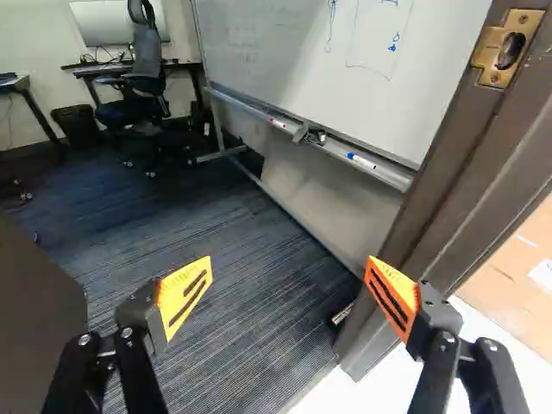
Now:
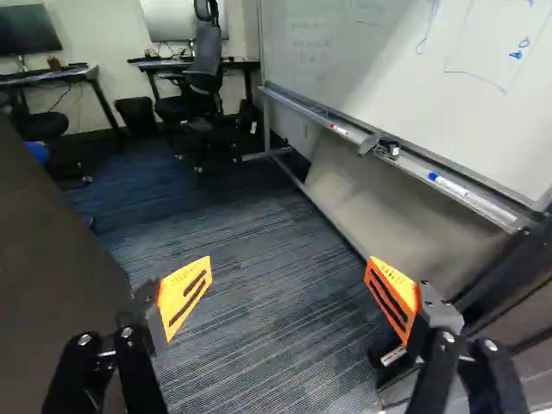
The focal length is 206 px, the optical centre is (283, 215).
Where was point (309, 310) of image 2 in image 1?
[269, 292]
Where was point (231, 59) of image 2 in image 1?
[175, 61]
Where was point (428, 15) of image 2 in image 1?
[328, 19]
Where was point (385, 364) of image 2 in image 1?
[336, 323]
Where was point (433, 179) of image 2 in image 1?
[351, 158]
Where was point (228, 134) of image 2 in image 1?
[181, 137]
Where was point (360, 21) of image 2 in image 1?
[281, 24]
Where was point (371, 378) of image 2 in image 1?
[327, 338]
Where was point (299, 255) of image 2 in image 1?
[259, 245]
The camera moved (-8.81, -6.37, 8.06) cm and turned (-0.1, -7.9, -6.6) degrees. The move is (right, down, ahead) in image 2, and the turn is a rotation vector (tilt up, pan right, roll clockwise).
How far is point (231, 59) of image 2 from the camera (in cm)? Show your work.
Match in image 1: (175, 61)
Lens distortion: small
Without the rotation = (175, 61) rotated by (0.1, 7.9, 6.6) degrees = (226, 59)
Disparity in x = 226 - 231 = -5 px, too small to triangulate
Depth by eye ~ 236.7 cm
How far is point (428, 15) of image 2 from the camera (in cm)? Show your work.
Match in image 1: (328, 19)
Lens distortion: too large to triangulate
Depth by eye ~ 53.0 cm
